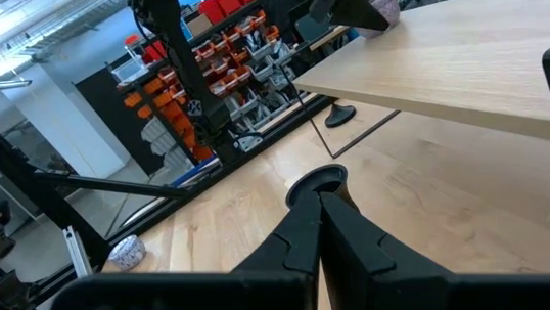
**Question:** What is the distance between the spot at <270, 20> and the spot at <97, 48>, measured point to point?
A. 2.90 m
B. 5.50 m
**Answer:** A

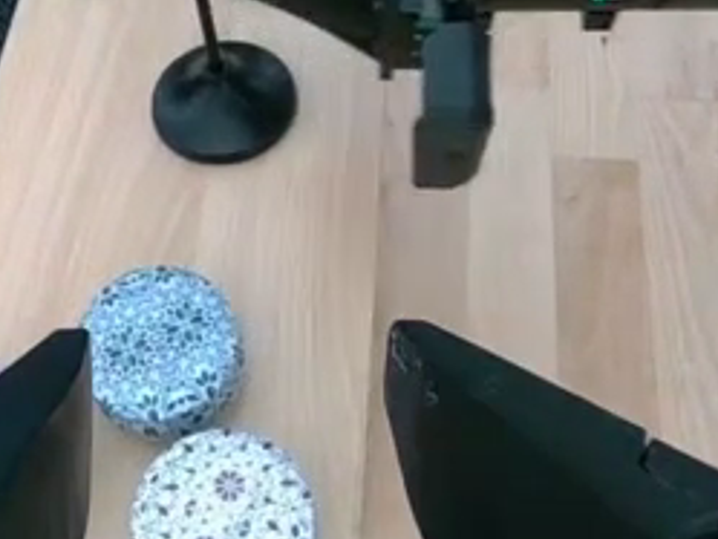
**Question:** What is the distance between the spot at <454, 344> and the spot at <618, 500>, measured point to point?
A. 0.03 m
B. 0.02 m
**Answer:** A

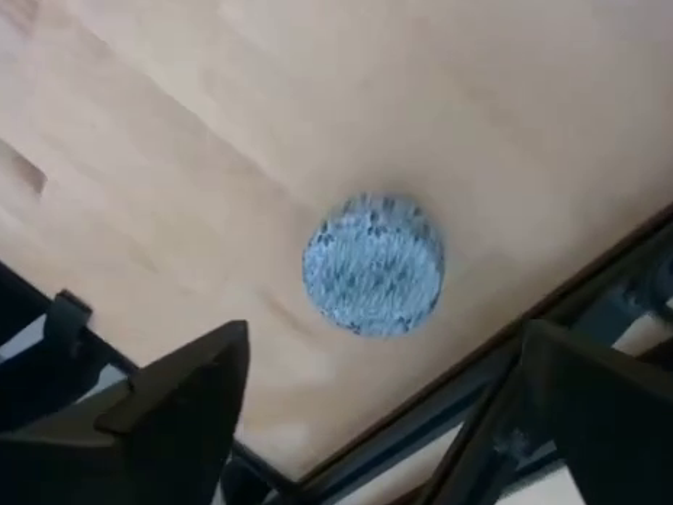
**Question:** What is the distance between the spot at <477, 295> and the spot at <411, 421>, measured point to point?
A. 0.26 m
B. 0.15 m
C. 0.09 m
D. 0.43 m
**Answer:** C

